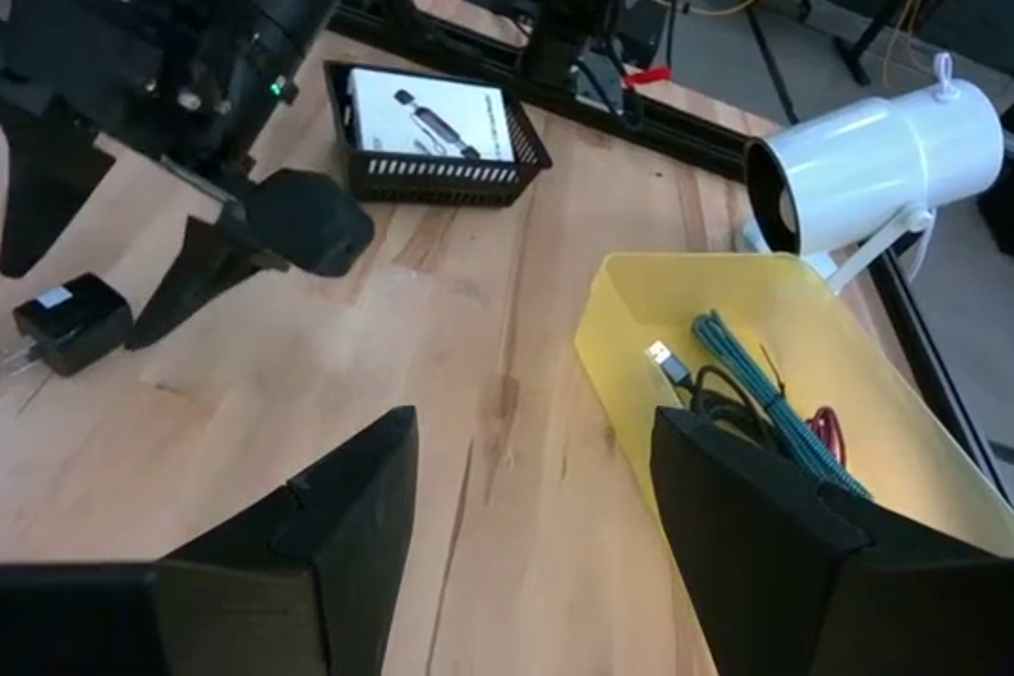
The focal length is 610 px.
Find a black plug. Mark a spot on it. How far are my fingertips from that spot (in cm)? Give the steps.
Where the fingertips would meet: at (547, 438), depth ≈ 10.9 cm
Black plug: at (76, 320), depth ≈ 28.4 cm
Ahead = object depth - fingertip depth = 28.4 - 10.9 = 17.5 cm
Right of the fingertips ≈ -20.4 cm
Down from the fingertips ≈ -2.5 cm
Distance = √(ahead² + right² + down²) = √(17.5² + (-20.4)² + (-2.5)²) = 27.0 cm
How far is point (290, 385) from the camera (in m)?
0.332
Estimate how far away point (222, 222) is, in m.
0.254
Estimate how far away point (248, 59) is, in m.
0.257
